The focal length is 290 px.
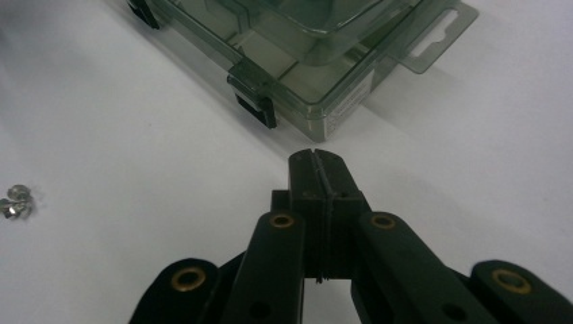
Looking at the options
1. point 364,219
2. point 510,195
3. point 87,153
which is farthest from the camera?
point 87,153

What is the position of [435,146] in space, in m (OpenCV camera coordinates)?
(0.074, -0.007, 0.144)

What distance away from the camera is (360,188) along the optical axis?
0.142 m

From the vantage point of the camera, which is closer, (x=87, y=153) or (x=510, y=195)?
(x=510, y=195)

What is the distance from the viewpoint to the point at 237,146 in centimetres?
16.1

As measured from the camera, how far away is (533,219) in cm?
12.6

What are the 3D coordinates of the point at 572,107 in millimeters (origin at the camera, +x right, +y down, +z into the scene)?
(137, -26, 140)

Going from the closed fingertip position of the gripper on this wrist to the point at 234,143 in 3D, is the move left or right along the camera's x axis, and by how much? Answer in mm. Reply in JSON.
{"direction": "left", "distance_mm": 37}

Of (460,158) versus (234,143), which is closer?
(460,158)

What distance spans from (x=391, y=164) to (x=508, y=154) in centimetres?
5.4

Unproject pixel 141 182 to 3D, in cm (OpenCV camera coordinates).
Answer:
(-8.0, 1.2, 16.2)

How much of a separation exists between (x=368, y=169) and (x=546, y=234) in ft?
0.254

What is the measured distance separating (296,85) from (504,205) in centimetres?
11.7

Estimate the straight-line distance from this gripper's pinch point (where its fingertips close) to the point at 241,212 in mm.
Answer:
51

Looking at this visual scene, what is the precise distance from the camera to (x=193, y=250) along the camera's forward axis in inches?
5.68

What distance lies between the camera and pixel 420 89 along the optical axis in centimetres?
15.6

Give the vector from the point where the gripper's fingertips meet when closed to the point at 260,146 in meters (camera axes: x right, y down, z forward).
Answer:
(-0.023, -0.015, 0.046)

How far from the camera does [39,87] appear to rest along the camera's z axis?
203mm

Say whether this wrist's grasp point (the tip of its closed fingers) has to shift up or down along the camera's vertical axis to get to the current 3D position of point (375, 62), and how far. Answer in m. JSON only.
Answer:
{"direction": "up", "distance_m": 0.049}

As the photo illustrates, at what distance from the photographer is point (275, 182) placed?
15.0 centimetres

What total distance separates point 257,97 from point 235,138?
0.036 m

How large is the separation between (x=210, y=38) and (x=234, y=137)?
5.1 cm

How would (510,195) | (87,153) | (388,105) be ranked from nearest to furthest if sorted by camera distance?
(510,195) < (388,105) < (87,153)

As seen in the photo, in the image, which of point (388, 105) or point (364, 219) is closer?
point (364, 219)

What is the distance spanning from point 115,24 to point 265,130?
15.0cm

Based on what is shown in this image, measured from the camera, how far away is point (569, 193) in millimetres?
127

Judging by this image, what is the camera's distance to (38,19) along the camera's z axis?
0.753 ft
